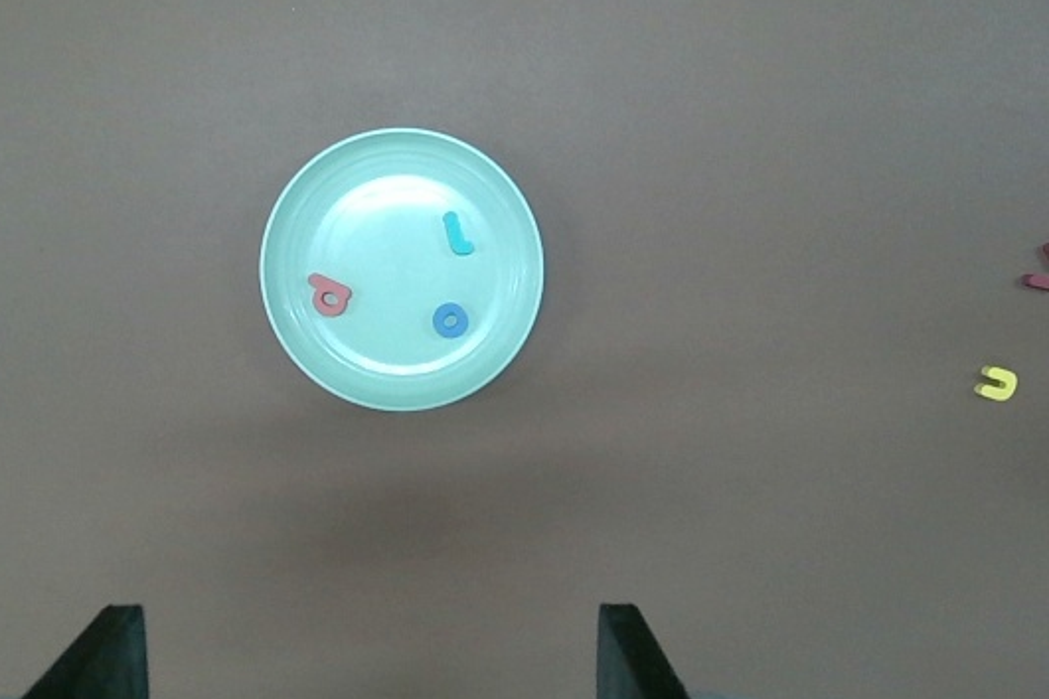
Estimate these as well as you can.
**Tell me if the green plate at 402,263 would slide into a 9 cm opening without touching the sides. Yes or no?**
no

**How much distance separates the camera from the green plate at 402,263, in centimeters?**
about 55.2 cm

